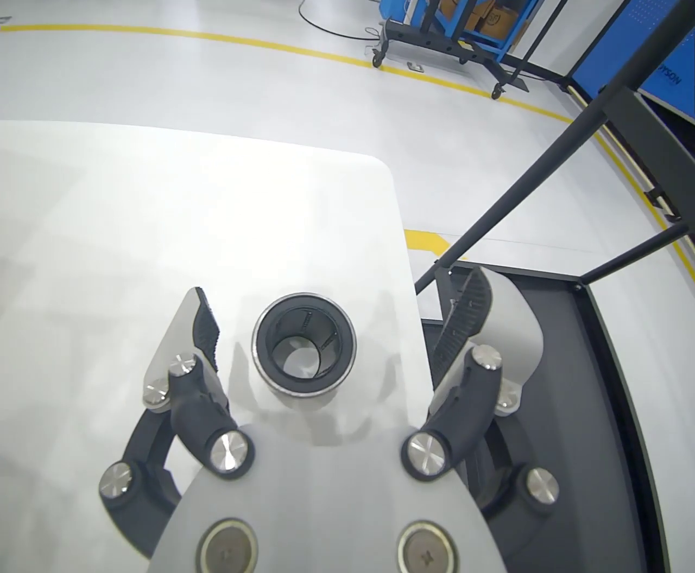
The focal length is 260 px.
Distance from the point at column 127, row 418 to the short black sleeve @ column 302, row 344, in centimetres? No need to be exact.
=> About 11 centimeters.
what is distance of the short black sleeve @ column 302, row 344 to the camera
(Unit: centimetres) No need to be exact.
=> About 19 centimeters.
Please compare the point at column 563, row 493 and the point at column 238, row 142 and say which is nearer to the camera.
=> The point at column 238, row 142.
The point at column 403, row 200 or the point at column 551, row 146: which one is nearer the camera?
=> The point at column 551, row 146.
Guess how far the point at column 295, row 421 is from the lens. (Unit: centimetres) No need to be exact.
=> About 17 centimeters.
